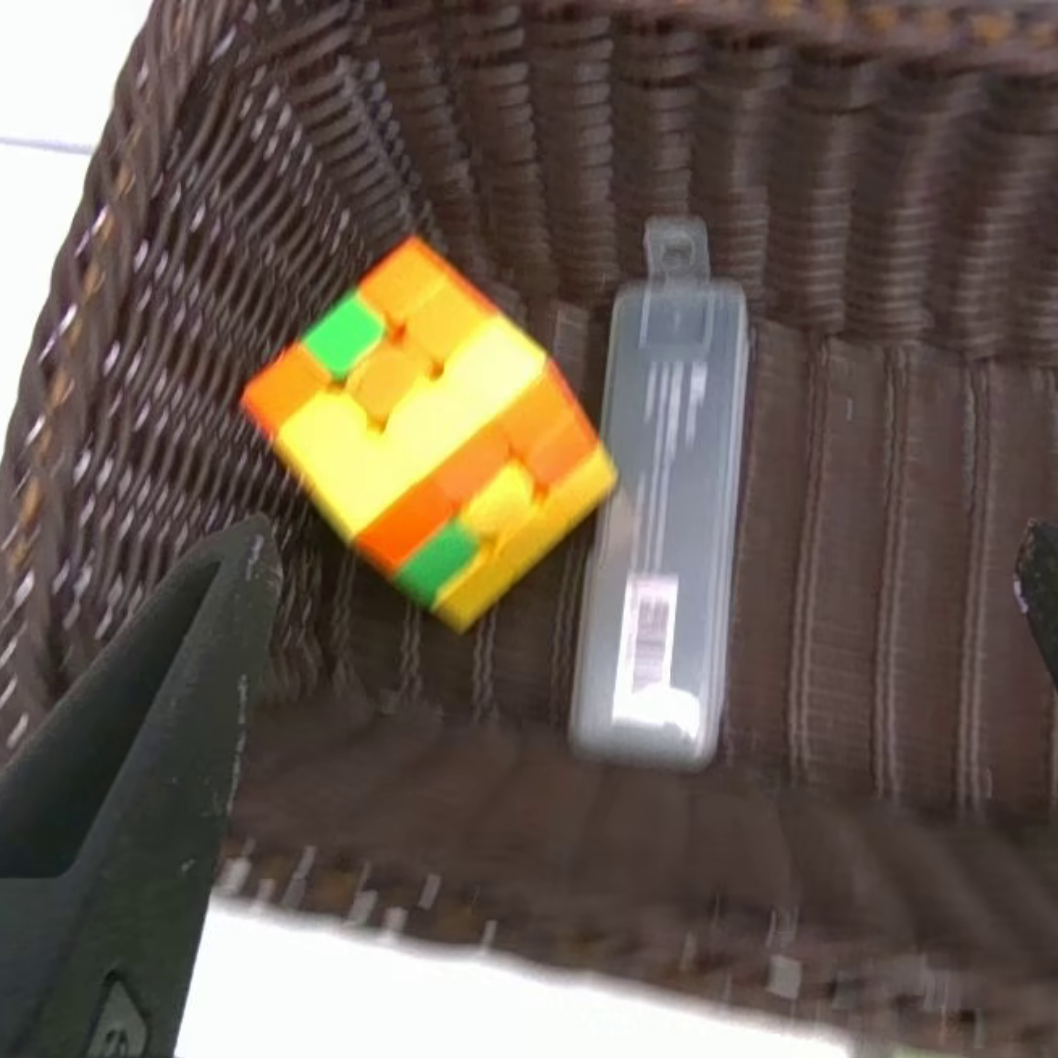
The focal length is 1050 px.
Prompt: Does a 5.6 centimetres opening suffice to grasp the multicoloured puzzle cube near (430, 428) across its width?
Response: no

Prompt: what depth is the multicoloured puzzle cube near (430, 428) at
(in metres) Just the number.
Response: 0.228

